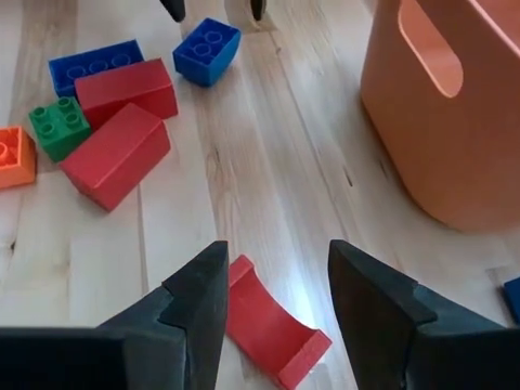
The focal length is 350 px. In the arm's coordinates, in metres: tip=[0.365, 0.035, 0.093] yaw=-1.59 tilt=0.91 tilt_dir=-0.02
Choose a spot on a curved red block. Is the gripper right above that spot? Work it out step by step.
Curved red block: at (285, 347)
Going straight down, the gripper lands at: (261, 320)
Offset right in the image ≈ 0.011 m
Offset up in the image ≈ -0.014 m
Image right, in the arm's axes = (cos(yaw), sin(yaw)) = (cos(-1.59), sin(-1.59)) = (-0.019, -1.000)
Image up, in the arm's axes = (-sin(yaw), cos(yaw)) = (1.000, -0.019)
Move = offset right × image right + offset up × image up = 0.011 × (-0.019, -1.000) + (-0.014) × (1.000, -0.019) = (-0.014, -0.011) m
Goal = tip + move = (0.365, 0.035) + (-0.014, -0.011) = (0.351, 0.024) m
Length of the move = √((-0.014)² + (-0.011)²) = 0.018 m
Lined up (within 0.02 m)? 0.018 < 0.02, so yes
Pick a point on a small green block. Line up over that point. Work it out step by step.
Small green block: at (59, 120)
Going straight down, the gripper lands at: (261, 320)
Offset right in the image ≈ -0.130 m
Offset up in the image ≈ 0.122 m
Image right, in the arm's axes = (cos(yaw), sin(yaw)) = (cos(-1.59), sin(-1.59)) = (-0.019, -1.000)
Image up, in the arm's axes = (-sin(yaw), cos(yaw)) = (1.000, -0.019)
Move = offset right × image right + offset up × image up = -0.130 × (-0.019, -1.000) + 0.122 × (1.000, -0.019) = (0.124, 0.128) m
Goal = tip + move = (0.365, 0.035) + (0.124, 0.128) = (0.489, 0.163) m
Length of the move = √(0.124² + 0.128²) = 0.178 m
Lined up to begin with (within 0.02 m)? 0.178 ≥ 0.02, so no
